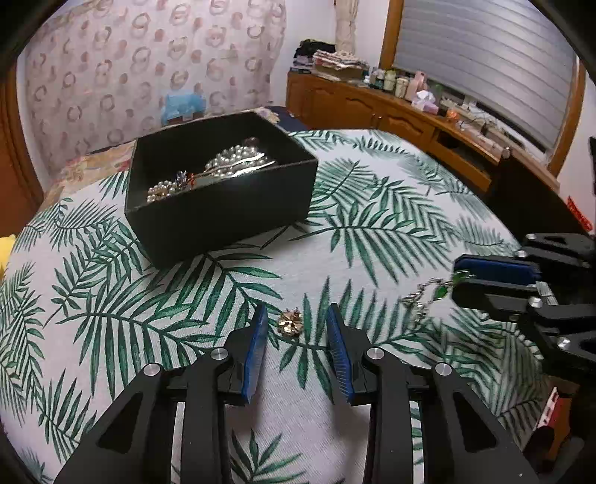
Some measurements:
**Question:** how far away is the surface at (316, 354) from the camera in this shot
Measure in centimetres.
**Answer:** Around 12.2 cm.

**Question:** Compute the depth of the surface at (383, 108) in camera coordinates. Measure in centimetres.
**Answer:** Around 111.3 cm.

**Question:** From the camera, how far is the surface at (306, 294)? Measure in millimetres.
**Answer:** Around 146 mm.

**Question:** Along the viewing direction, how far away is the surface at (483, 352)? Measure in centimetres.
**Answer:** Around 12.4 cm.

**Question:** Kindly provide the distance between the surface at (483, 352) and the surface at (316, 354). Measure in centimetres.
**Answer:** Around 13.9 cm.

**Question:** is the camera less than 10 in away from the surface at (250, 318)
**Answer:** Yes.

